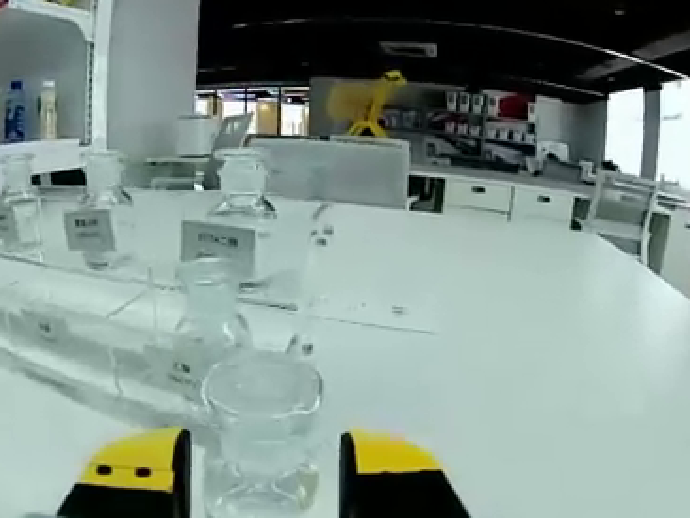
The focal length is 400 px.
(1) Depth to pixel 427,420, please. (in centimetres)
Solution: 23.7 centimetres
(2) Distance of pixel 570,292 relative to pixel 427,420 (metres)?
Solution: 0.352 metres
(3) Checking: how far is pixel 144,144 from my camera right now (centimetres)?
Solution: 261.7 centimetres
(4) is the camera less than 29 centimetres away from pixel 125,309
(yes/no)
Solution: yes
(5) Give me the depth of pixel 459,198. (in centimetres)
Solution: 217.3 centimetres
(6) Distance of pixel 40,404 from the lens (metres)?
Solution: 0.188 metres
